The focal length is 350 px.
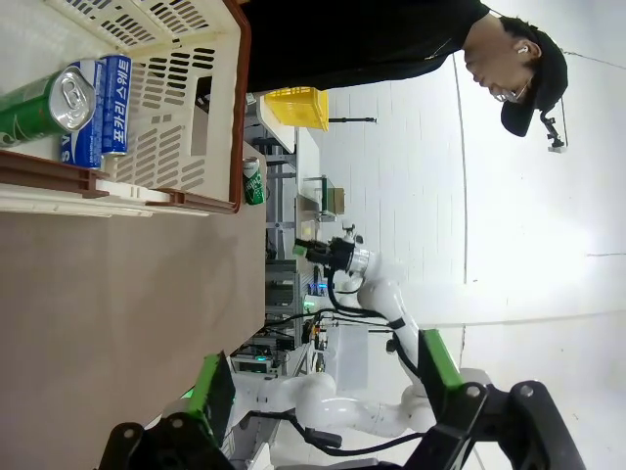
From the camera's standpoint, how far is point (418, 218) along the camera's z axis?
173.81 inches

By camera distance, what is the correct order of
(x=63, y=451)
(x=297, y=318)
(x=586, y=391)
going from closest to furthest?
1. (x=63, y=451)
2. (x=297, y=318)
3. (x=586, y=391)

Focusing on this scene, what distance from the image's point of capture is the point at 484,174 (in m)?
4.197

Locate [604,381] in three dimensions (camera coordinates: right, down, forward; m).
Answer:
(4.375, 2.108, 3.711)

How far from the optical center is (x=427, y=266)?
14.407 feet

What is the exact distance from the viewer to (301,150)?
104.37 inches

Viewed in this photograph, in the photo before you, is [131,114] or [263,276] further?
[263,276]

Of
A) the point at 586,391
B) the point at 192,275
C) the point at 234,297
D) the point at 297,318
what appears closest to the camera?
the point at 192,275

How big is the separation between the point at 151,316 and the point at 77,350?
18.0 cm

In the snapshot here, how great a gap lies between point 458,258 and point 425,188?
986 millimetres

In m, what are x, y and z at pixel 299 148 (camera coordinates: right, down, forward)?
(-0.101, -0.683, 2.567)

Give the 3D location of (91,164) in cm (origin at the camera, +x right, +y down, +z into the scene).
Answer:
(-24.7, -8.5, 33.6)

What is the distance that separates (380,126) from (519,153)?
1.921 m

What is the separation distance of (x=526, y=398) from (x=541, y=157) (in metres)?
5.045

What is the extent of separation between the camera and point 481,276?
4.225 m

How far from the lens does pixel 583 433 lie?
294.7 centimetres

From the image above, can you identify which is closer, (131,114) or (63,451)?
(63,451)

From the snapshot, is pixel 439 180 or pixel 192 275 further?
pixel 439 180

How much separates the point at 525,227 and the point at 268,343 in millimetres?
3519

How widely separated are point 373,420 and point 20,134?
3.475 feet

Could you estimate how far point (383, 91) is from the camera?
4468 mm

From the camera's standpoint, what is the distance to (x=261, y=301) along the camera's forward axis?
3.852ft

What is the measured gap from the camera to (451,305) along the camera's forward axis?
14.152 ft
